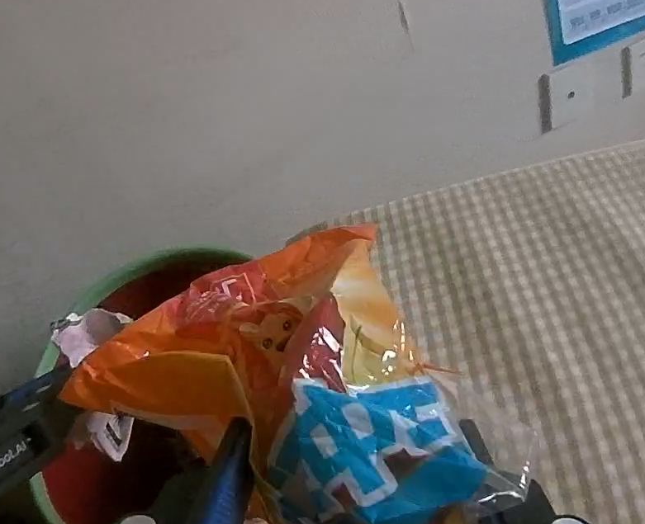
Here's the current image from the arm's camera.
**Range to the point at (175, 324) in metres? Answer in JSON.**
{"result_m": 0.129}

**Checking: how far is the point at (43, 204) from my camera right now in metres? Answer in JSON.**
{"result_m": 0.408}

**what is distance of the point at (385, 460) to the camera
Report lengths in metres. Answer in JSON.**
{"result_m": 0.083}

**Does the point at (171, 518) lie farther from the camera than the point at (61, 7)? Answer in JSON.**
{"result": false}

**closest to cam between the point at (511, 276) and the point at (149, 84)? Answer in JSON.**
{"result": "point at (511, 276)"}

